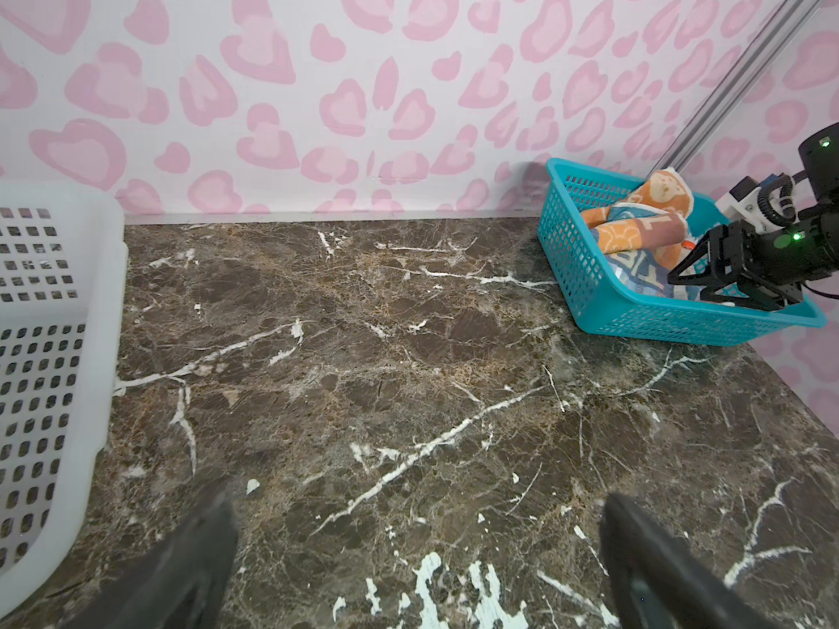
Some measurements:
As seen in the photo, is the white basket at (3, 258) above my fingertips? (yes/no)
Yes.

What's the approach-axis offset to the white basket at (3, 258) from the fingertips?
Looks like 214 millimeters.

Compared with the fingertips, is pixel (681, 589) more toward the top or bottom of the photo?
Pixel (681, 589) is closer to the bottom edge than the fingertips.

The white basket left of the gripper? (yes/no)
yes

